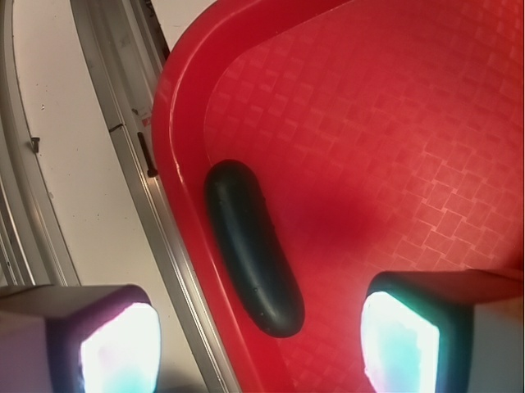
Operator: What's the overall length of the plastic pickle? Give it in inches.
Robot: That's around 2.8 in.
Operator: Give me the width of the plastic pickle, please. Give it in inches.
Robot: I'd put it at 0.9 in.
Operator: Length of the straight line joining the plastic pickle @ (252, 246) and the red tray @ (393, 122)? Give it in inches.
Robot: That's roughly 2.9 in.
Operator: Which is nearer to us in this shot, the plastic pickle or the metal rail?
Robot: The plastic pickle is in front.
